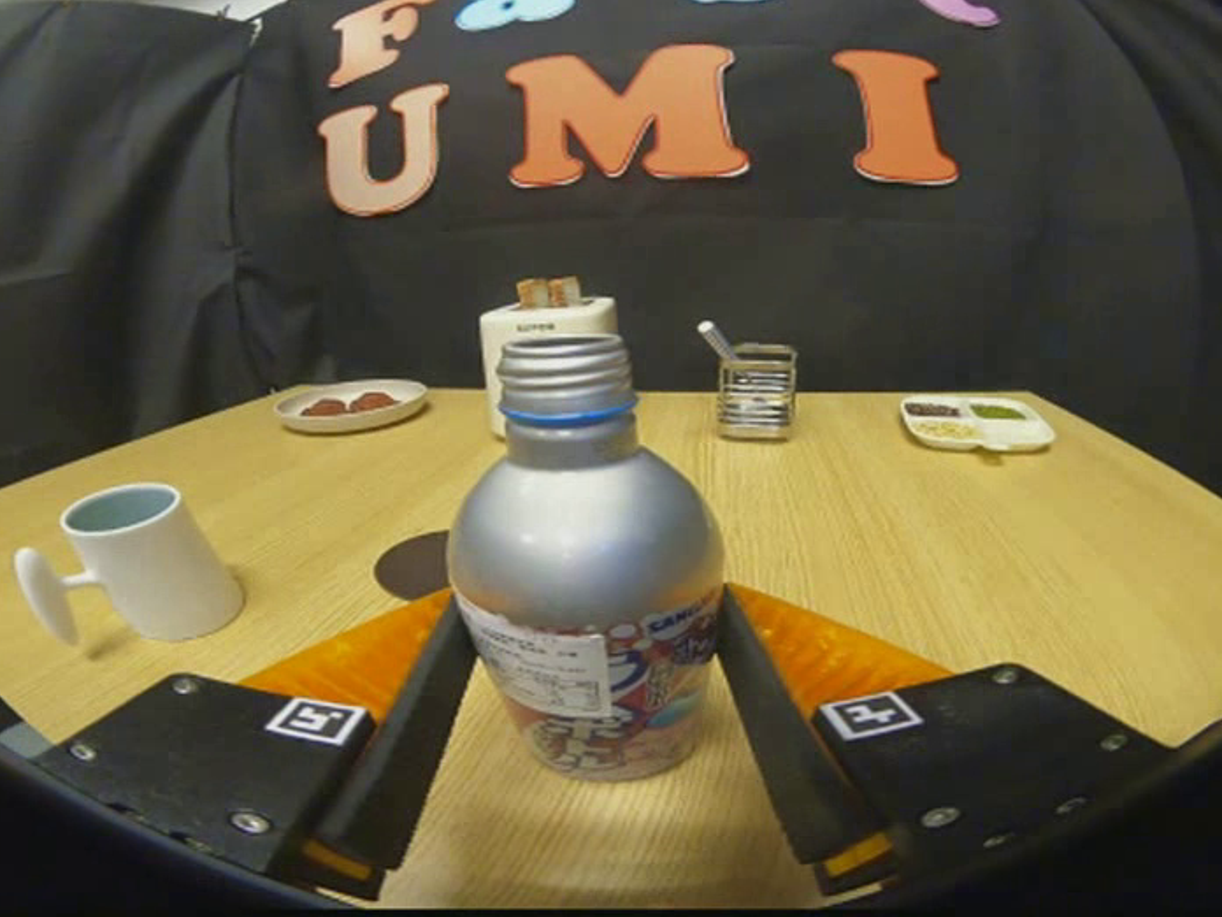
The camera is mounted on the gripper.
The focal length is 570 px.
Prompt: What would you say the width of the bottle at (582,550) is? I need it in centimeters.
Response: Best guess: 6.0 cm.

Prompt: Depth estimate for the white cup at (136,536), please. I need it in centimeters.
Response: 19.9 cm or so.

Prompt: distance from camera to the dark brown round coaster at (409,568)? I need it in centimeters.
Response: 32.5 cm.

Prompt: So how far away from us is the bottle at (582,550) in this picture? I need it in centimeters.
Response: Close to 10.9 cm.

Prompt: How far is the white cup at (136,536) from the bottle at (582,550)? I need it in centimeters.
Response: Best guess: 22.8 cm.

